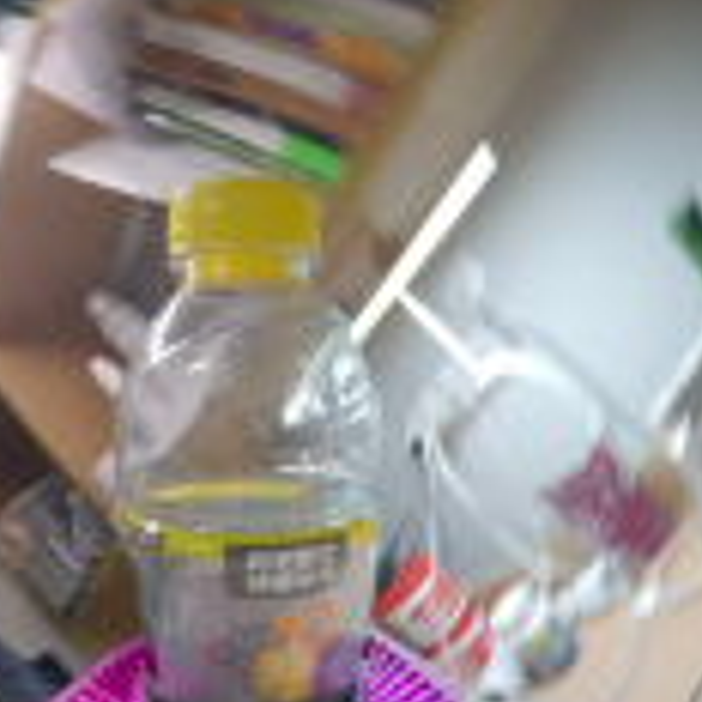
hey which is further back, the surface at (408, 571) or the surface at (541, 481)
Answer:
the surface at (541, 481)
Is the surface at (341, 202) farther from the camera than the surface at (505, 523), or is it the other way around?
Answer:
the surface at (505, 523)
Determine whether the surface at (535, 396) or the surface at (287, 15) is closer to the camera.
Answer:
the surface at (287, 15)
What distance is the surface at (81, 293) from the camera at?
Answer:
approx. 30.0 inches
